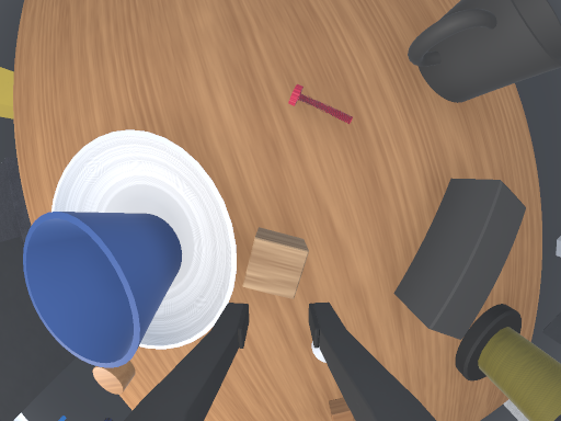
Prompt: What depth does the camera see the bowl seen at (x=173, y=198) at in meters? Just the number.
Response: 0.162

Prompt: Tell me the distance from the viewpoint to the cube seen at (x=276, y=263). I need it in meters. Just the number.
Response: 0.140

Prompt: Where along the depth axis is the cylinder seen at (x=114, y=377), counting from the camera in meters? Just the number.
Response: 0.155

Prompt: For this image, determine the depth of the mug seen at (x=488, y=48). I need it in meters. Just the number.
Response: 0.087

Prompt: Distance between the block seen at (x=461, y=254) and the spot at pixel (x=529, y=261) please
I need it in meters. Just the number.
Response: 0.175

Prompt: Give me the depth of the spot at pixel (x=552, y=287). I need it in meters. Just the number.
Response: 1.175

